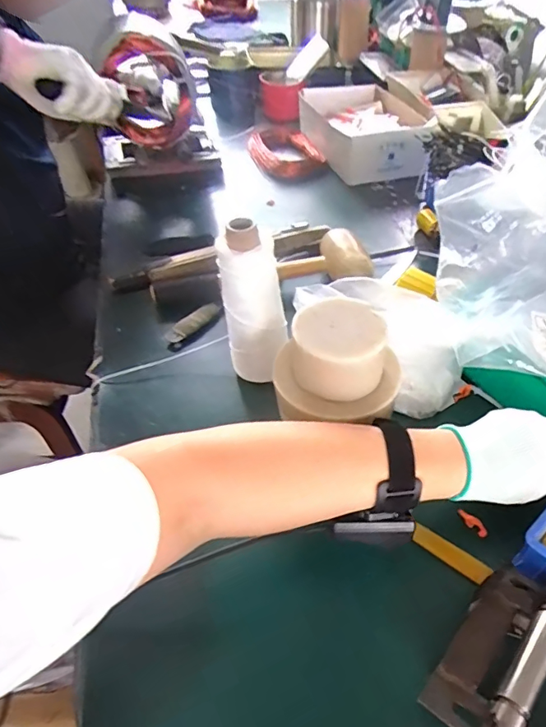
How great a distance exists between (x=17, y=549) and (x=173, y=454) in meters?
0.11

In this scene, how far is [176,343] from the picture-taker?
63.2cm

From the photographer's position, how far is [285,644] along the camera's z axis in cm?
34.5

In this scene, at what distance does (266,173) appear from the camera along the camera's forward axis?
3.214 feet

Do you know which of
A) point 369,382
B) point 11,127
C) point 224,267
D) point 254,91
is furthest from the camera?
point 254,91

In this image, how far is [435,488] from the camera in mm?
353

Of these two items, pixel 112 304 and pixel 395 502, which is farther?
pixel 112 304

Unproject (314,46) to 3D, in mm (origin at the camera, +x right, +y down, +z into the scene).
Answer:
(95, -614, 1083)

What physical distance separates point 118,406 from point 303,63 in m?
0.86

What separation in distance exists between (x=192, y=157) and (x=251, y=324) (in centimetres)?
55.1

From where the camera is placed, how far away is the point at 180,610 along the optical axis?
1.189ft

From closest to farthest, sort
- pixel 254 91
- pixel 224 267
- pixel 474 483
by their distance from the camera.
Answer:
pixel 474 483 → pixel 224 267 → pixel 254 91

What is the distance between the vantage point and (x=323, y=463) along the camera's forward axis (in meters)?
0.33

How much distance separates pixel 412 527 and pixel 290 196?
0.69 m

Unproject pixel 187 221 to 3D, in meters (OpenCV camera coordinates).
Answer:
(-0.130, -0.219, 0.865)

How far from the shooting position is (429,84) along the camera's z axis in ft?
3.89

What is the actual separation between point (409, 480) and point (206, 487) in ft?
0.48

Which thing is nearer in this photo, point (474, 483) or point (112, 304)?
point (474, 483)

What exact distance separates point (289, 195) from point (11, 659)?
835mm

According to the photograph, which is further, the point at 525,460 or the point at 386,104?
the point at 386,104

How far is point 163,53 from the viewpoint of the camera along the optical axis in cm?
80.8

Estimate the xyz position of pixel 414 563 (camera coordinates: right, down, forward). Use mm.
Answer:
(120, 172, 378)

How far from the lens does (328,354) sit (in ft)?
1.26
